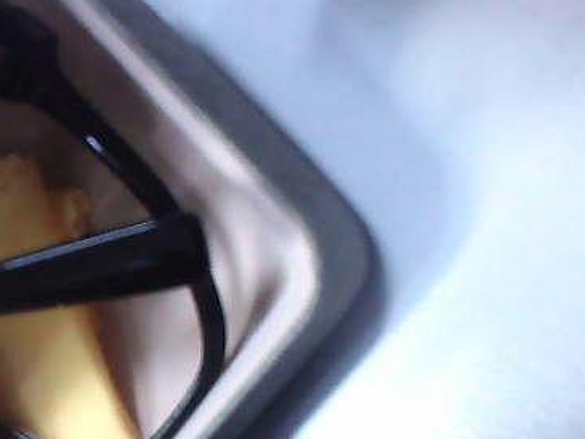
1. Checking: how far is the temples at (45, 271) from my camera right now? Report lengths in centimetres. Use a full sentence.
The temples at (45, 271) appears at a camera distance of 7.6 centimetres.
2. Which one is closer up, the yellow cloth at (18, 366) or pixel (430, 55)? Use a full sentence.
Between the yellow cloth at (18, 366) and pixel (430, 55), the one more in the foreground is pixel (430, 55).
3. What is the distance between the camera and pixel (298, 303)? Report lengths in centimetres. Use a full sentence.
The camera is separated from pixel (298, 303) by 7.7 centimetres.
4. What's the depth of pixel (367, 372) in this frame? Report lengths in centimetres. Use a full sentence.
The range from the camera to pixel (367, 372) is 8.7 centimetres.
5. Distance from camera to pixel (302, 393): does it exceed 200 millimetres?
no
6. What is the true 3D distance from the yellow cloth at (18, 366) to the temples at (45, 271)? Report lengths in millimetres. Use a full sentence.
The Euclidean distance from the yellow cloth at (18, 366) to the temples at (45, 271) measures 35 millimetres.
